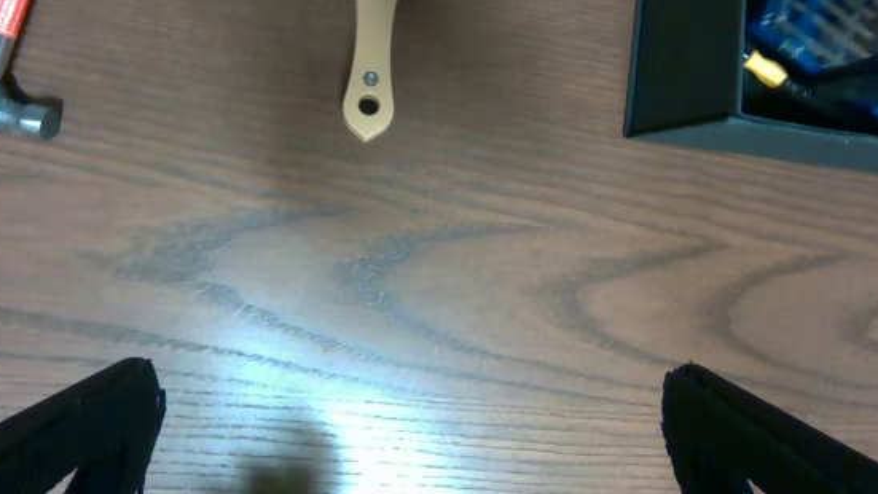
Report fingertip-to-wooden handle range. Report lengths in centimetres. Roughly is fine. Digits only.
18
